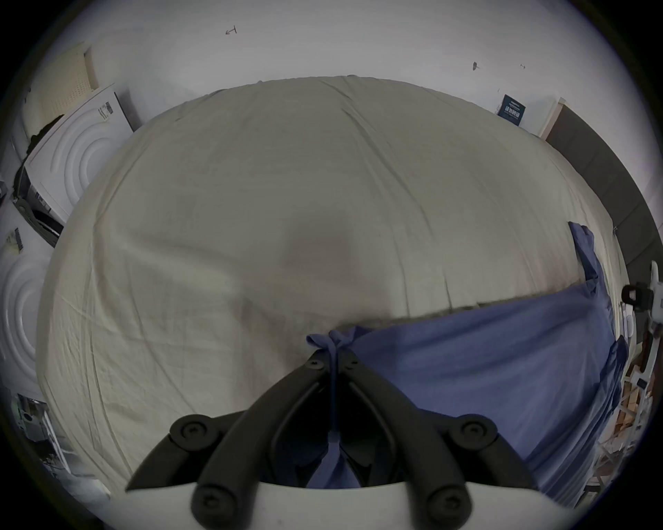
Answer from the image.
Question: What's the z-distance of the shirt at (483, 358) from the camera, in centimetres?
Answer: That's 12.4 cm.

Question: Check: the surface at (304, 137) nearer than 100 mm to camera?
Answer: no

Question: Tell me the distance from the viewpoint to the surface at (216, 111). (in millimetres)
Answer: Somewhere near 312 mm.

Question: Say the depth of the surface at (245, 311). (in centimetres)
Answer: Approximately 12.5 cm.

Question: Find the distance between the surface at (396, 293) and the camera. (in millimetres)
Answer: About 131 mm.

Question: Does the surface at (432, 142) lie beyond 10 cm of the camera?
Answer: yes

